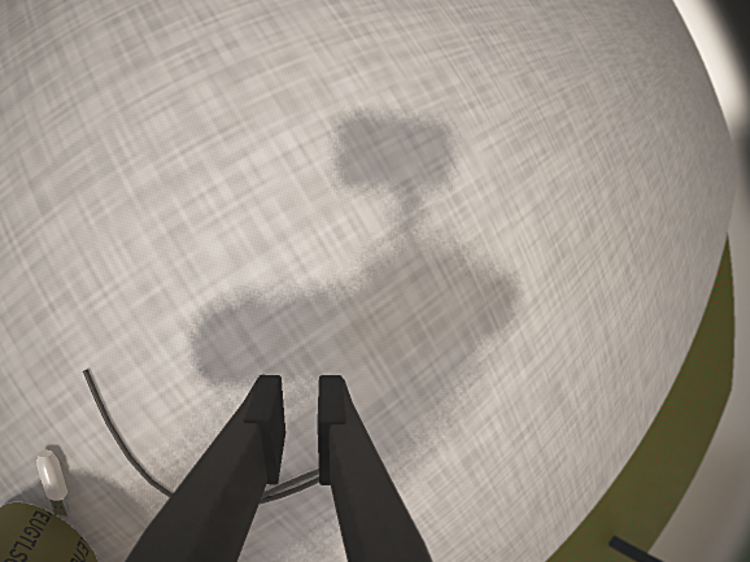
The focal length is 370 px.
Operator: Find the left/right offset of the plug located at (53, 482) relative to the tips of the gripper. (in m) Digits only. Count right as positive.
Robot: -0.131
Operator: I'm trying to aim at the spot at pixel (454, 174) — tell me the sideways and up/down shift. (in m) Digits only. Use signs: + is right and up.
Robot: (0.086, 0.088)
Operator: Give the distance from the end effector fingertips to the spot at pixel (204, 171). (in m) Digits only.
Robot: 0.115
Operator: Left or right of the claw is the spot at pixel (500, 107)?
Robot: right
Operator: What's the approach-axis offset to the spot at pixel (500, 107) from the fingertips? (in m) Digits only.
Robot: 0.123
